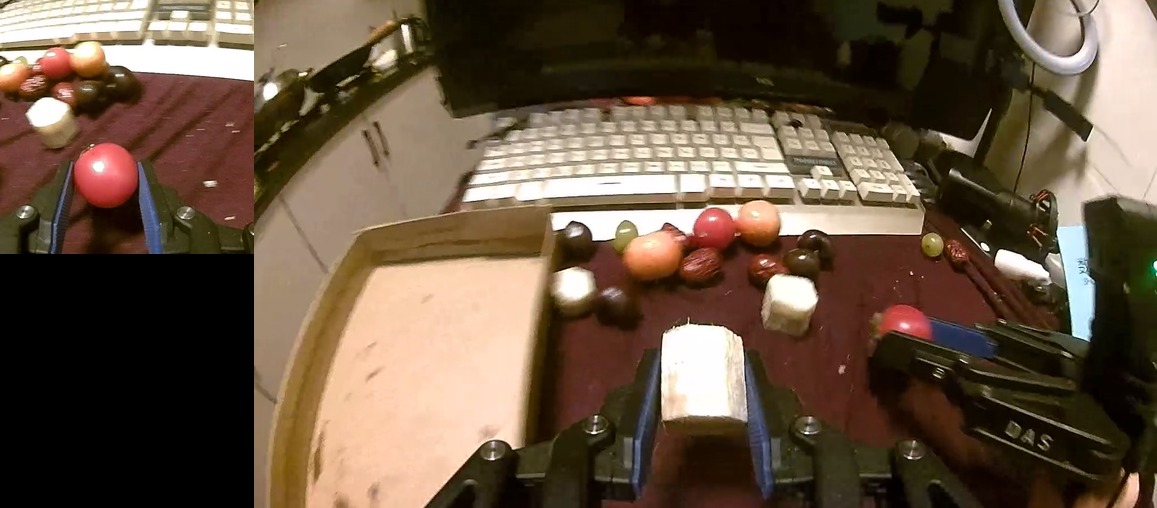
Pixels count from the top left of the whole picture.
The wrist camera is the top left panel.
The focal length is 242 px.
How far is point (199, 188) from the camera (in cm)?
12.6
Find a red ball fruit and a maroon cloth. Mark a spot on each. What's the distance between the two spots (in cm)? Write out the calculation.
Red ball fruit: at (106, 175), depth ≈ 10.6 cm
Maroon cloth: at (244, 162), depth ≈ 12.6 cm
Offset across the image ≈ 8.4 cm
Depth offset = 12.6 - 10.6 = 2.0 cm
Total distance = sqrt(offset across the image^2 + depth offset^2) = sqrt(8.4^2 + 2.0^2) = 8.6 cm
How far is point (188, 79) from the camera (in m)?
0.187
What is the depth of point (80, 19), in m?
0.259
